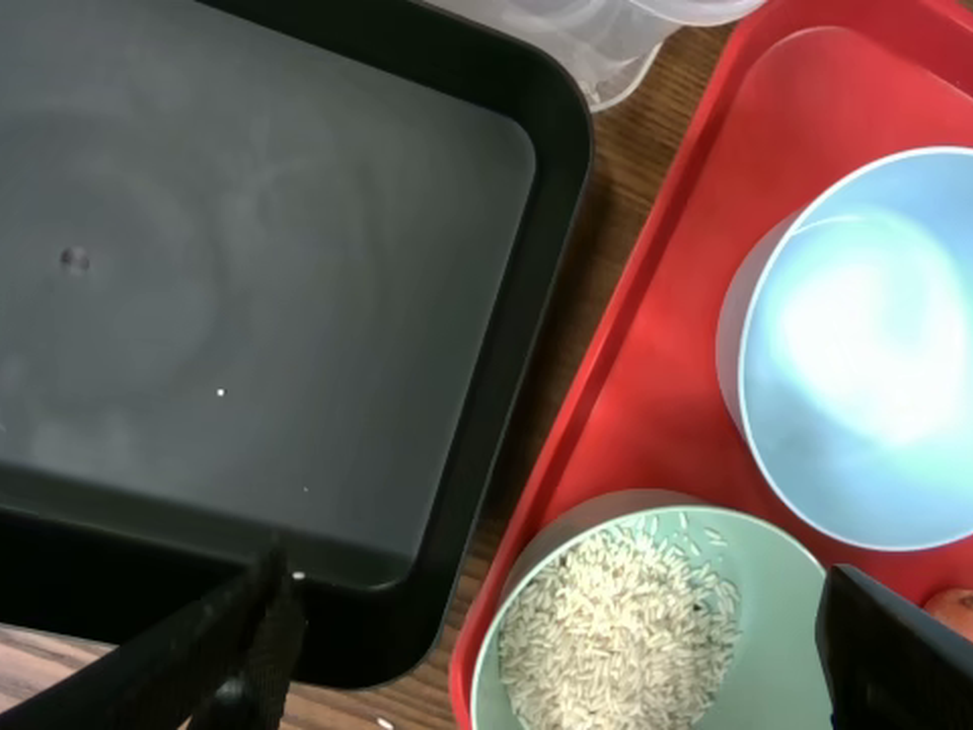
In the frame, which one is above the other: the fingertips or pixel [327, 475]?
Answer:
pixel [327, 475]
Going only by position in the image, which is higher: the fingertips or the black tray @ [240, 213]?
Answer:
the black tray @ [240, 213]
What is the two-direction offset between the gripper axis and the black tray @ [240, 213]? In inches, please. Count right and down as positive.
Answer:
(-3.9, -1.0)
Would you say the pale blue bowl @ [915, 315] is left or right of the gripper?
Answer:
right
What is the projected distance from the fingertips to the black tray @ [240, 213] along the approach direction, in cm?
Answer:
13.2
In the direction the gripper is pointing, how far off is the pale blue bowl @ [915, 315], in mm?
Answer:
153
